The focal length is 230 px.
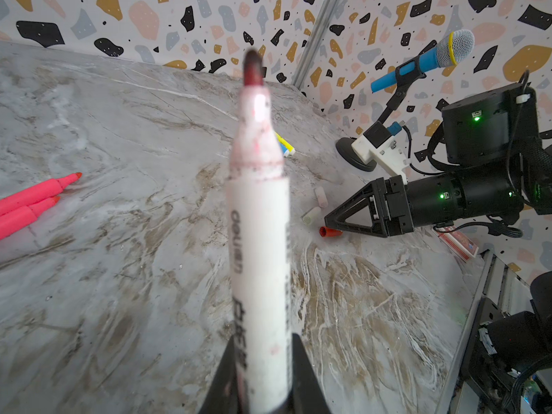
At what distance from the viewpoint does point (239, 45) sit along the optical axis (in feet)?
2.075

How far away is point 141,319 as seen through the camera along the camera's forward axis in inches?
7.64

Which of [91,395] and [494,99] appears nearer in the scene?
[91,395]

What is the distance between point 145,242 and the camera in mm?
239

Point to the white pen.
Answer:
(260, 233)

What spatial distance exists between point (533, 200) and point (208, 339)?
1.113 feet

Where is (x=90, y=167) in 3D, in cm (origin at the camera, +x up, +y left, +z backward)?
(4.3, 21.8, -26.8)

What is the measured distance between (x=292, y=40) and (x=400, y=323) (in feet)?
2.472

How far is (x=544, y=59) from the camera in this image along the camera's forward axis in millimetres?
467

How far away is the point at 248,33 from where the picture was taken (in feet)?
2.056

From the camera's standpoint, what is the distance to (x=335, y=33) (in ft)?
2.370

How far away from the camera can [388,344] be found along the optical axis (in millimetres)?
285

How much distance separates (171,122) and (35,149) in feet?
0.586

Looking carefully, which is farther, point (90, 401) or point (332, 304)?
point (332, 304)

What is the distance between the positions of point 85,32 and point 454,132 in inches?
24.31

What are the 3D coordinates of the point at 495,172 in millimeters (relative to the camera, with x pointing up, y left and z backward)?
(34, -235, -257)

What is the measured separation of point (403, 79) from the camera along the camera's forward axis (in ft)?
1.633

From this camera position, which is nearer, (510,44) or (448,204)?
(448,204)
